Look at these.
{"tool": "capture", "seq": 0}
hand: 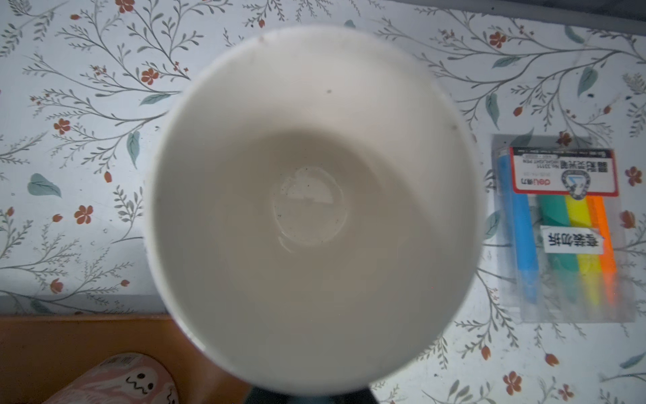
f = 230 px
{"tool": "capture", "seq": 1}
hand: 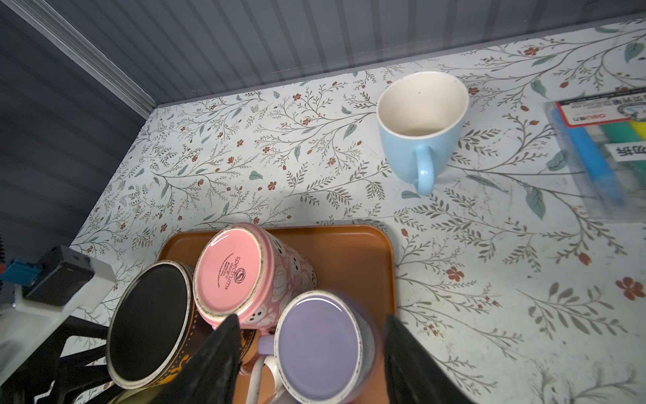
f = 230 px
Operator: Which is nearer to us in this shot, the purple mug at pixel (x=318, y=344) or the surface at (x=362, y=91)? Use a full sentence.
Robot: Between the purple mug at pixel (x=318, y=344) and the surface at (x=362, y=91), the lens is nearest to the purple mug at pixel (x=318, y=344).
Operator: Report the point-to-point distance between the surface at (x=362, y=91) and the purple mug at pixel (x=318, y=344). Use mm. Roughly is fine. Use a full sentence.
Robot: The distance separating the surface at (x=362, y=91) and the purple mug at pixel (x=318, y=344) is roughly 375 mm.
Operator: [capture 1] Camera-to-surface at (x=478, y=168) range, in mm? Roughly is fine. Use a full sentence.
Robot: Seen from the camera, the surface at (x=478, y=168) lies at a depth of 276 mm.
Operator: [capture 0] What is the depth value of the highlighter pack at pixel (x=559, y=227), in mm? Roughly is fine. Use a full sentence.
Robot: The estimated depth of the highlighter pack at pixel (x=559, y=227) from the camera is 187 mm.
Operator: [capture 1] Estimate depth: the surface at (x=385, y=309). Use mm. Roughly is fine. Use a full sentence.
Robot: Measured from the camera, the surface at (x=385, y=309) is 245 mm away.
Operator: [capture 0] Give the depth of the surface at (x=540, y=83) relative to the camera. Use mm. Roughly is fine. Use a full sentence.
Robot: From where the picture was taken, the surface at (x=540, y=83) is about 220 mm away.
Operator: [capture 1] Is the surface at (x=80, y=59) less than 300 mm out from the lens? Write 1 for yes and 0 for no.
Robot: 0
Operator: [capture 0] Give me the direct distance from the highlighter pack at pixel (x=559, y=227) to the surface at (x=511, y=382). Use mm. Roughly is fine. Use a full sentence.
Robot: The distance separating the highlighter pack at pixel (x=559, y=227) and the surface at (x=511, y=382) is roughly 129 mm.
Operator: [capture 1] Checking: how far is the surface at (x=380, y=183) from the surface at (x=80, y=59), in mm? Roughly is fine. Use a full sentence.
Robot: The Euclidean distance from the surface at (x=380, y=183) to the surface at (x=80, y=59) measures 805 mm.
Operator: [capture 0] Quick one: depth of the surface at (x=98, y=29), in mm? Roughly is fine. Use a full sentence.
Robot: The surface at (x=98, y=29) has a depth from the camera of 220 mm.
